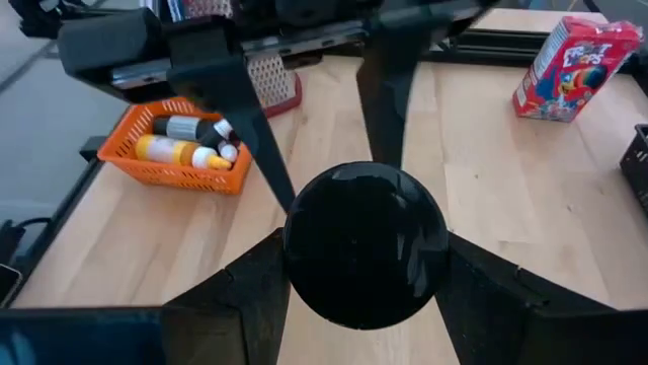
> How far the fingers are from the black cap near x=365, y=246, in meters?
0.021m from the fingertips.
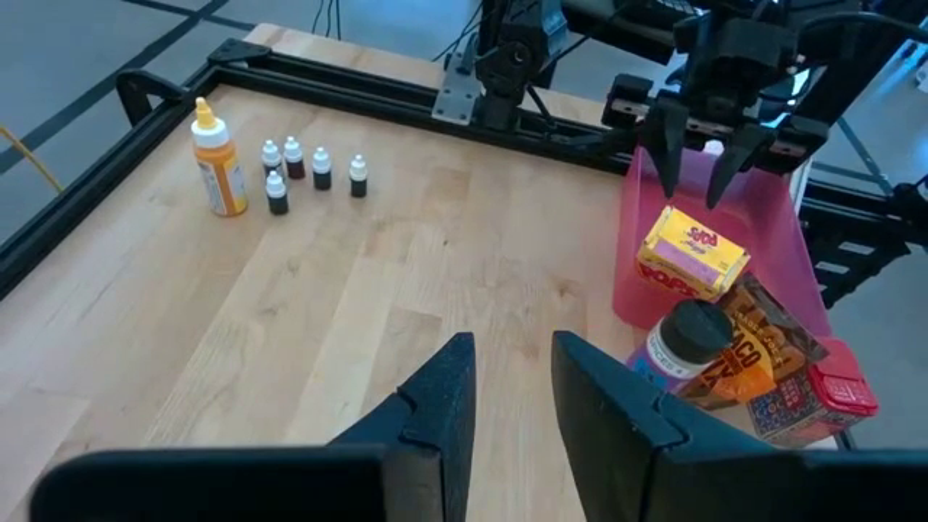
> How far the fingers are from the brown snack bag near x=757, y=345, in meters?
0.329m from the fingertips.
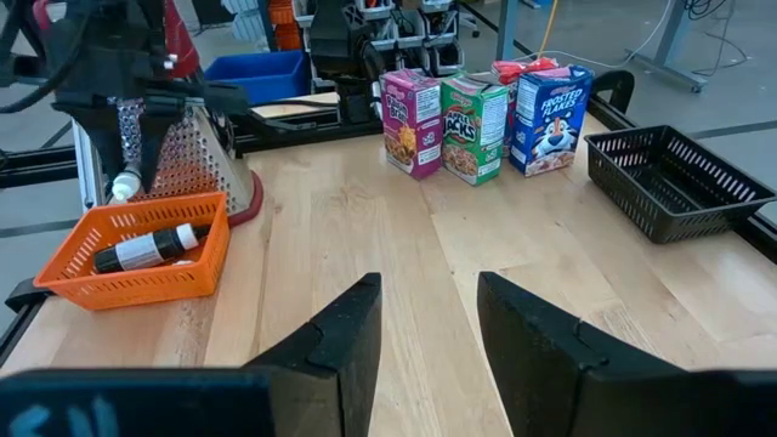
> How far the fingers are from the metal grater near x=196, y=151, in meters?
0.399m from the fingertips.
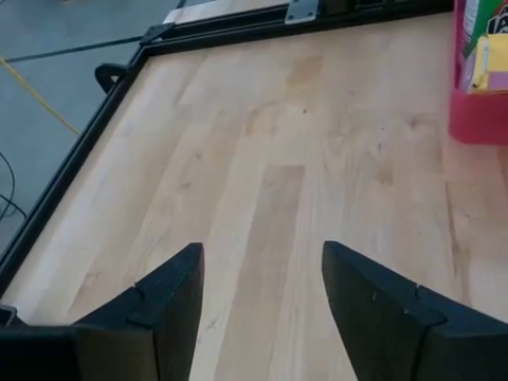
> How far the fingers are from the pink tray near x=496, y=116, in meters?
0.320m from the fingertips.
